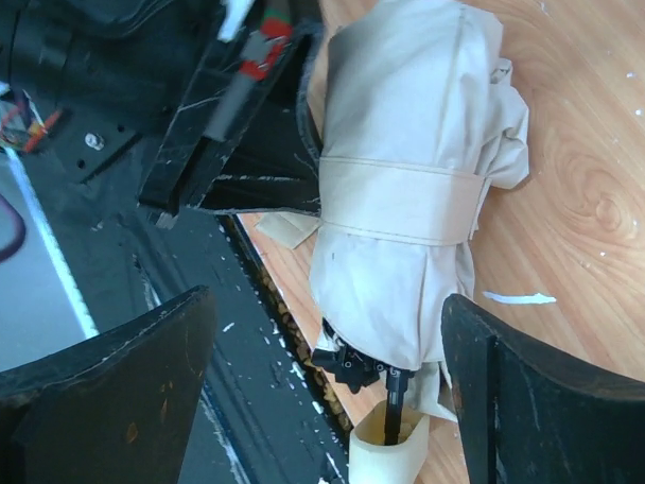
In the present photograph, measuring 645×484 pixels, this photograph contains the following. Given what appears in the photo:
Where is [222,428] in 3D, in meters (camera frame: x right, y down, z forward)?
(-0.060, 0.112, 0.275)

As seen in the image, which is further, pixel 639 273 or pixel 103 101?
pixel 639 273

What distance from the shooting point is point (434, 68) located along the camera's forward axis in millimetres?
166

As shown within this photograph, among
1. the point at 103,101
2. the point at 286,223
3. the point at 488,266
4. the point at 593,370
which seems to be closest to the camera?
the point at 593,370

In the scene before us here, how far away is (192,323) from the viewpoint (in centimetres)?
13.1

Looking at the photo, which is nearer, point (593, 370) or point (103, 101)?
point (593, 370)

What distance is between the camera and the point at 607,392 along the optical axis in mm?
64

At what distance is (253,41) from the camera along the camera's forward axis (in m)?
0.129

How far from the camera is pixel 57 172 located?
33.0 cm

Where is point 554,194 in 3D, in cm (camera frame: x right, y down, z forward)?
(11.3, -2.3, 21.5)

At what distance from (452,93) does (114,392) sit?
0.474 feet

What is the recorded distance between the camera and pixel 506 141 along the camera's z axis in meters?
0.198

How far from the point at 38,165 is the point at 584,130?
35.4 centimetres

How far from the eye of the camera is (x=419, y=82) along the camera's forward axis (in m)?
0.167

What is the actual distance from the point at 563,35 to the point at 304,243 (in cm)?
17.0

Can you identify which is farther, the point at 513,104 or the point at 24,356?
the point at 24,356

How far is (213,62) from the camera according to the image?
13.3 cm

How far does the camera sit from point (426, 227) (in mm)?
174

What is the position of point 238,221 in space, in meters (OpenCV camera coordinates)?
(-0.051, -0.013, 0.282)

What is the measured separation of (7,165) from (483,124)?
0.346m

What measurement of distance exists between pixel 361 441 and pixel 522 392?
129 mm

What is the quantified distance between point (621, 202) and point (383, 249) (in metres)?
0.121

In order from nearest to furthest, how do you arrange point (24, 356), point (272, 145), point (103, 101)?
1. point (103, 101)
2. point (272, 145)
3. point (24, 356)
